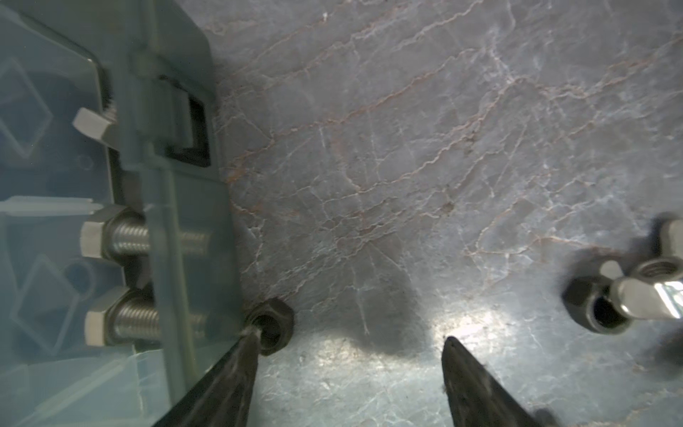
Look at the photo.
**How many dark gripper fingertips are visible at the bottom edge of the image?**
Two fingertips

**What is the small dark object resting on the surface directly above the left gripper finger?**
It is a hex nut.

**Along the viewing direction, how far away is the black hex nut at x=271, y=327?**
11.8 centimetres.

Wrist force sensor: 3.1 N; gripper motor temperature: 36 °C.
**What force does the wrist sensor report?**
3.1 N

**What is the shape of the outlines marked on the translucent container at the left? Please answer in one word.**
Diamond

